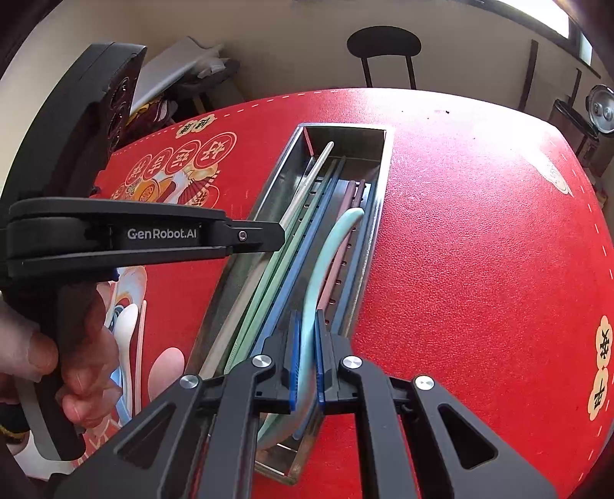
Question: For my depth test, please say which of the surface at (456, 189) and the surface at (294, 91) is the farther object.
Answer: the surface at (294, 91)

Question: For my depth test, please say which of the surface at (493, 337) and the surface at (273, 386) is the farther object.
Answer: the surface at (493, 337)

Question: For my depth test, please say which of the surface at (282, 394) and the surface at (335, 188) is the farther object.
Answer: the surface at (335, 188)

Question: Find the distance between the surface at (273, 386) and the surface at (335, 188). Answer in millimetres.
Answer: about 187mm

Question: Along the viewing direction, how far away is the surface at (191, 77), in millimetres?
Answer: about 679mm

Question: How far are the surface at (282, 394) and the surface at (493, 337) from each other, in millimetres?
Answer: about 163mm

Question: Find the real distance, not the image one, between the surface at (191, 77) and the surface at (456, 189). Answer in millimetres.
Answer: about 1031mm

